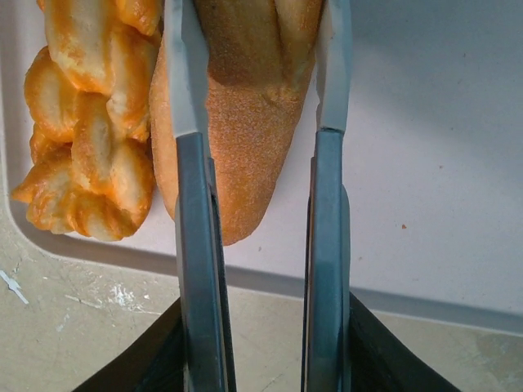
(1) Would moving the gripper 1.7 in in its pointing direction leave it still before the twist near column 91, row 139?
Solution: yes
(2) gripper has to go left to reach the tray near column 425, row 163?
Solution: no
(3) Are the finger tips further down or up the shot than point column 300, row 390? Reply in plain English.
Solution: In the shot, the finger tips appear further up.
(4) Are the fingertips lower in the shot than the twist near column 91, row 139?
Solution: Yes.
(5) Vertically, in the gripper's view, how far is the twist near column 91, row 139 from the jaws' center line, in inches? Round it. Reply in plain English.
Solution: Measured in the wrist cam image, the twist near column 91, row 139's vertical distance from the end effector's aim line is 1 in up.
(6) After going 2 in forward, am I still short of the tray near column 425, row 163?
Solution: yes
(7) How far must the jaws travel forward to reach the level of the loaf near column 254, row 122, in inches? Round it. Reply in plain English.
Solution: Counting only the direction the gripper points, the loaf near column 254, row 122 is ahead of the jaw tips by 2 in.
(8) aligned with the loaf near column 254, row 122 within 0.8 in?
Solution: no
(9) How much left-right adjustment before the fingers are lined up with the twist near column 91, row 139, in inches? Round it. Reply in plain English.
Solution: Lining my fingers up with the twist near column 91, row 139 takes a sideways move of 4 in to the left.
